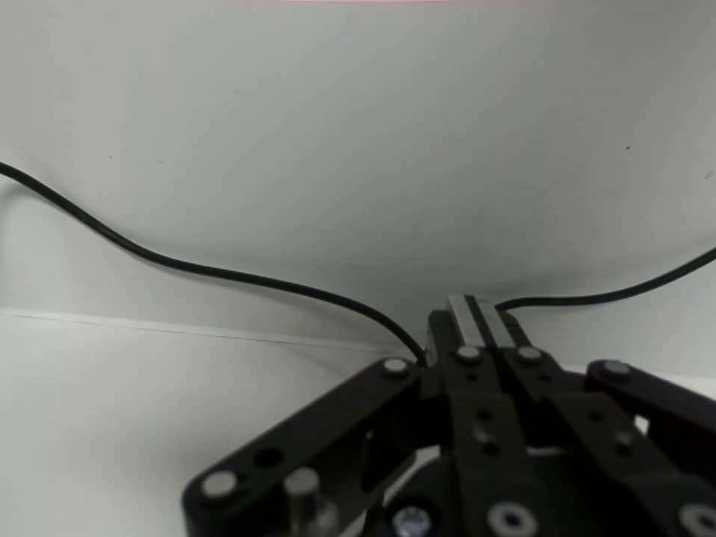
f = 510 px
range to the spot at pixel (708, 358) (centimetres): 42
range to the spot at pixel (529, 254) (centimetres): 37
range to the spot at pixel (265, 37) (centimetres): 29
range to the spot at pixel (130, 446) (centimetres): 34
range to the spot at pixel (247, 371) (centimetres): 40
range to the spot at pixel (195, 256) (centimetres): 38
